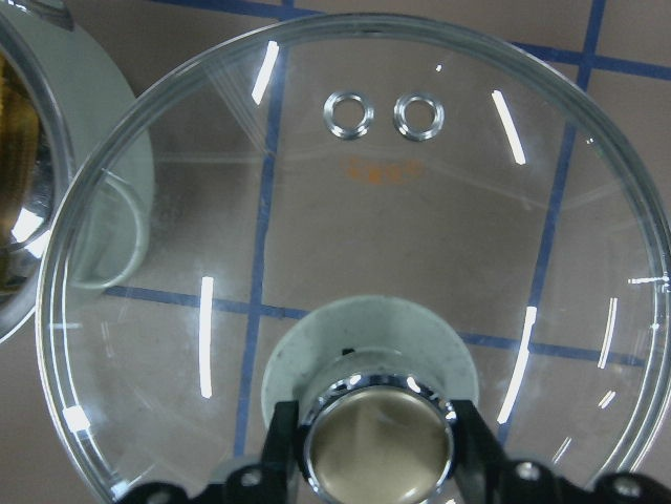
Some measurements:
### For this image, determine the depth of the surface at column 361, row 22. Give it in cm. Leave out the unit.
16.5

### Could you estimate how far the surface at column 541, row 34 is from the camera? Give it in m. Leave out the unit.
0.375

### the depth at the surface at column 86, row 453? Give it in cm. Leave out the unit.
18.7

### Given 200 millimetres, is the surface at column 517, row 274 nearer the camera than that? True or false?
false

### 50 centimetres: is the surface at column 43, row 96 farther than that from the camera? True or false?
false

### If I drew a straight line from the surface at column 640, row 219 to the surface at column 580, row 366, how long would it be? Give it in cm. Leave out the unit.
25.4

